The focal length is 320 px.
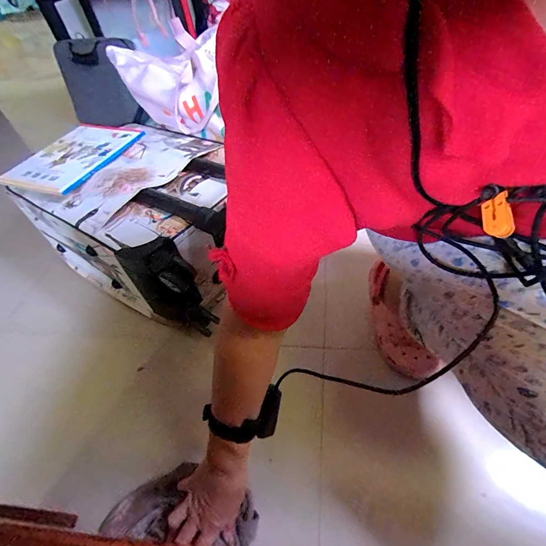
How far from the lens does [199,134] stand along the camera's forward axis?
2.771 feet

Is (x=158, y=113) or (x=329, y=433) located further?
(x=158, y=113)

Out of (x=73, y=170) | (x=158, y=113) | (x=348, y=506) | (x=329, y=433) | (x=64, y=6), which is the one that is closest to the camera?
(x=348, y=506)

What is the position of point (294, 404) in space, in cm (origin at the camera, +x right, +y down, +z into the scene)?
(3.9, 24.0, 57.8)

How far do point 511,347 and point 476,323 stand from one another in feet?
0.121

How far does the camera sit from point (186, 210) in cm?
62.2

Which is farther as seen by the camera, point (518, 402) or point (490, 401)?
point (490, 401)

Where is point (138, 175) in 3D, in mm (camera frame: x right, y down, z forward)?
(-302, -219, 726)

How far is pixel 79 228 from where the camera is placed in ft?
2.104

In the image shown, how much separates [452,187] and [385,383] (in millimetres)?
418

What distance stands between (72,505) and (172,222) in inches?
19.53

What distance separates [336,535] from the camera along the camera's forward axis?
1.480ft

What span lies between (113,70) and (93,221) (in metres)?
1.099

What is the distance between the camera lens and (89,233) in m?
0.634

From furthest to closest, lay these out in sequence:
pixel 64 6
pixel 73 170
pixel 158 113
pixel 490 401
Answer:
pixel 64 6 > pixel 158 113 > pixel 73 170 > pixel 490 401

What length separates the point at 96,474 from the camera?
0.553m

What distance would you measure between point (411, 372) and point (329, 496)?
0.814ft

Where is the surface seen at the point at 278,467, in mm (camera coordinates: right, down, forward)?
(8, 319, 520)

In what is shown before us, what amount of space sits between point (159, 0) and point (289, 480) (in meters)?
1.767

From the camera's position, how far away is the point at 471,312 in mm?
339

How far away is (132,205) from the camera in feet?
2.145

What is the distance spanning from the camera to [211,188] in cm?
66.8

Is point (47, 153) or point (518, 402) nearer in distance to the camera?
point (518, 402)
